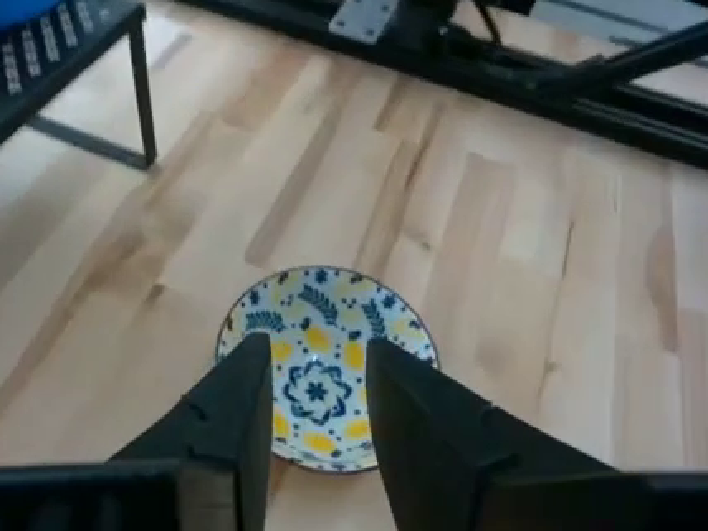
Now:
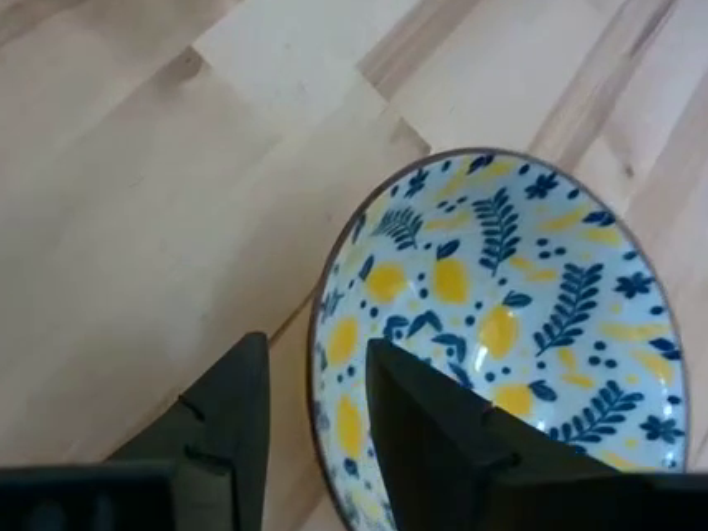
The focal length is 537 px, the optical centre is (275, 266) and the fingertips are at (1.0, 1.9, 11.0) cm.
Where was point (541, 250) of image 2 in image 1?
[347, 304]
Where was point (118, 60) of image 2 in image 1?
[124, 301]
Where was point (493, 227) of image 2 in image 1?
[318, 303]
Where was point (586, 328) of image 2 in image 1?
[387, 332]
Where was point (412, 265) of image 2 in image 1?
[291, 338]
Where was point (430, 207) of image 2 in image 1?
[277, 306]
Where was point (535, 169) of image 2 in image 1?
[311, 270]
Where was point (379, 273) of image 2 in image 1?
[274, 347]
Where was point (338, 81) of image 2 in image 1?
[234, 269]
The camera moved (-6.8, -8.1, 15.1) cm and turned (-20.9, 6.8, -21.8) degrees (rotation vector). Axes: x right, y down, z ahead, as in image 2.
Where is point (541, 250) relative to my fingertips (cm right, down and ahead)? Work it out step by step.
Same point in image 1: (347, 304)
Lens distortion: small
Without the rotation = (347, 304) rotated by (20.9, -6.8, 21.8) degrees = (303, 122)
Shift in x = 303 - 541 = -238 px
Pixels from centre = 303 - 275 = 28 px
Depth = (focal length * move right - pixels from centre * move ahead) / shift = (537 * (-6.8) - 28 * 15.1) / (-238) = (-3651.6 - 422.8) / (-238) = -4074.4 / (-238) = 17.1 cm
Right of the camera = (x - centre x) * depth / focal length = (541 - 275) * 17.1 / 537 = 8.5 cm
Down from the camera = (y - centre y) * depth / focal length = (250 - 266) * 17.1 / 537 = -0.5 cm
From the fingertips = (right, down, depth) - fingertips = (8.5, -0.5, 17.1) - (1.0, 1.9, 11.0) = (7.5, -2.4, 6.1) cm
Between the fingers? no
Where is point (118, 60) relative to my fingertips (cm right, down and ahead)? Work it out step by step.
Same point in image 1: (124, 301)
Lens distortion: small
Without the rotation = (124, 301) rotated by (20.9, -6.8, 21.8) degrees = (78, 22)
Shift in x = 78 - 118 = -40 px
Pixels from centre = 78 - 275 = -197 px
Depth = (focal length * move right - pixels from centre * move ahead) / shift = (537 * (-6.8) - (-197) * 15.1) / (-40) = (-3651.6 - (-2974.7)) / (-40) = -676.9 / (-40) = 16.9 cm
Right of the camera = (x - centre x) * depth / focal length = (118 - 275) * 16.9 / 537 = -4.9 cm
Down from the camera = (y - centre y) * depth / focal length = (60 - 266) * 16.9 / 537 = -6.5 cm
From the fingertips = (right, down, depth) - fingertips = (-4.9, -6.5, 16.9) - (1.0, 1.9, 11.0) = (-5.9, -8.4, 5.9) cm
Between the fingers? no
